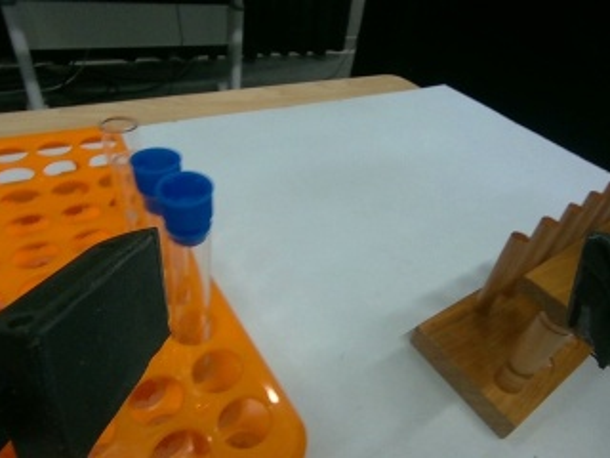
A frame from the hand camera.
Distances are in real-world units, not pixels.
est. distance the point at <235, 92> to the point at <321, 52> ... 217.6 cm
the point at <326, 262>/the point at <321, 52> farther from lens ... the point at <321, 52>
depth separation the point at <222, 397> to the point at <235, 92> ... 36.5 cm
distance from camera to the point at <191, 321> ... 16.4 cm
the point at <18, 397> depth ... 5.7 cm
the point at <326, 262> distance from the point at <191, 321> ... 13.0 cm
